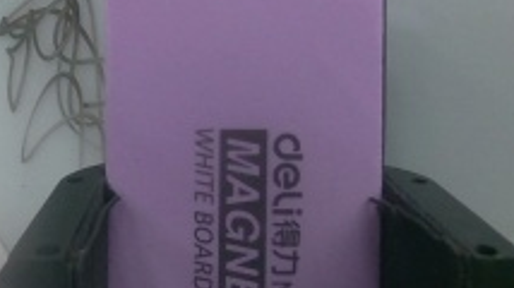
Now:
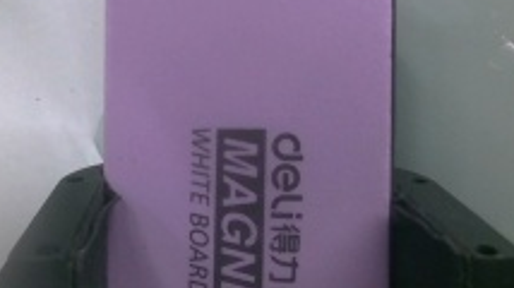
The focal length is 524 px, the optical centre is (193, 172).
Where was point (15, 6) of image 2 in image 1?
out of view
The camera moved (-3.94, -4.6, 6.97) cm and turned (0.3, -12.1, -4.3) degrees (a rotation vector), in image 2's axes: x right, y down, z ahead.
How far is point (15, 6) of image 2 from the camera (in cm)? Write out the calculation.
Same point in image 1: out of view, so can't triangulate
Estimated depth ≈ 22.4 cm
